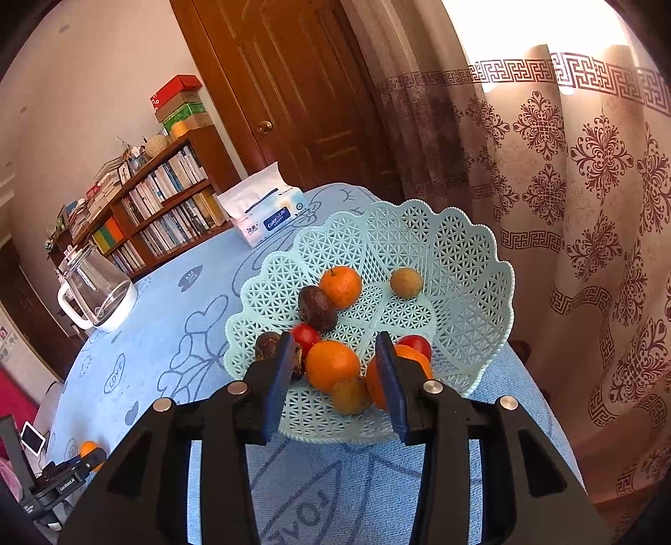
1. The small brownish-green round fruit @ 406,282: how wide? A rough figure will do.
0.03 metres.
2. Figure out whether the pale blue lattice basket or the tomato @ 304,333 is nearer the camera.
The pale blue lattice basket.
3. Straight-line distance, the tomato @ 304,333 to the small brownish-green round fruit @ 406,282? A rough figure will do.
0.09 metres.
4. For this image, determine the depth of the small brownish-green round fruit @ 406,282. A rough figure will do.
0.21 metres.
